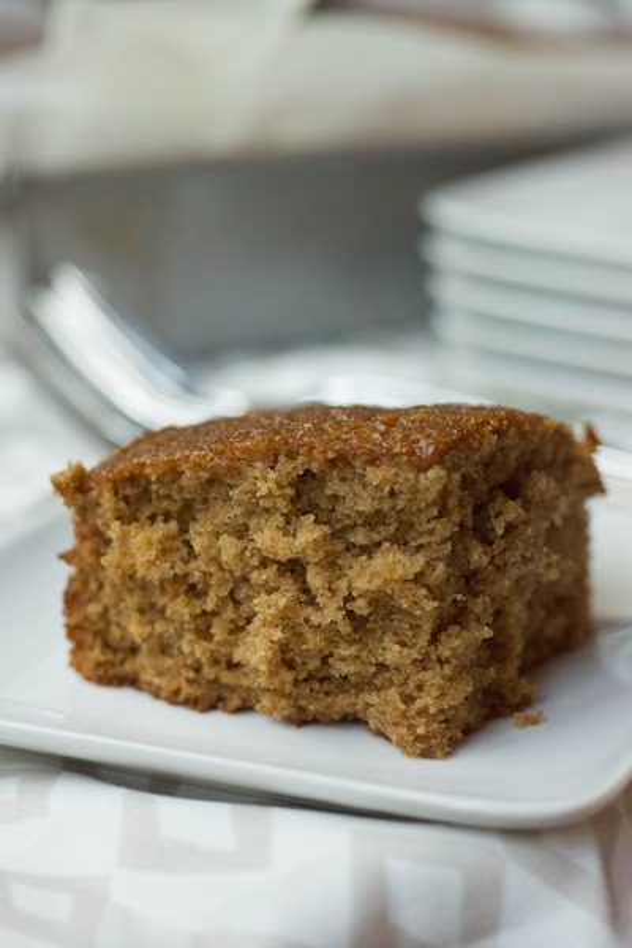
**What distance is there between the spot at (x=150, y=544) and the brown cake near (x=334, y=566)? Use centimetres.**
3.0 centimetres

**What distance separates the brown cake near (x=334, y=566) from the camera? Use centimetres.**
32.4 centimetres

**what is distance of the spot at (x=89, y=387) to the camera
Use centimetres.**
48.1 centimetres

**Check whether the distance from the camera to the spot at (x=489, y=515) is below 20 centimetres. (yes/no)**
no

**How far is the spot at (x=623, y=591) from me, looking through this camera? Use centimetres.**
36.9 centimetres

